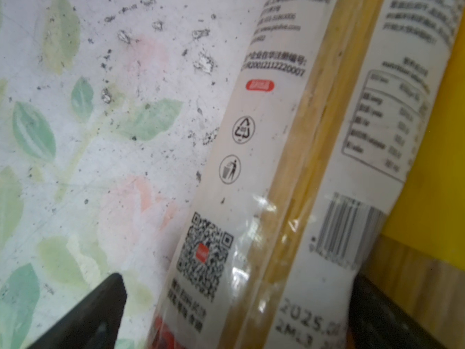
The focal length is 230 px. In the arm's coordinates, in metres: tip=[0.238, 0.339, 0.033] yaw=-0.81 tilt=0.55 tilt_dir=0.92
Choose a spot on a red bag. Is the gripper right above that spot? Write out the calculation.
Red bag: pixel (268, 113)
Spot straight below the gripper: (231, 286)
Offset right in the image ≈ 0.015 m
Offset up in the image ≈ 0.063 m
Image right, in the arm's axes = (cos(yaw), sin(yaw)) = (cos(-0.81), sin(-0.81)) = (0.689, -0.724)
Image up, in the arm's axes = (-sin(yaw), cos(yaw)) = (0.724, 0.689)
Move = offset right × image right + offset up × image up = 0.015 × (0.689, -0.724) + 0.063 × (0.724, 0.689) = (0.056, 0.033) m
Goal = tip + move = (0.238, 0.339) + (0.056, 0.033) = (0.294, 0.372) m
Distance to move = √(0.056² + 0.033²) = 0.065 m
Lined up (within 0.02 m)? 0.065 ≥ 0.02, so no
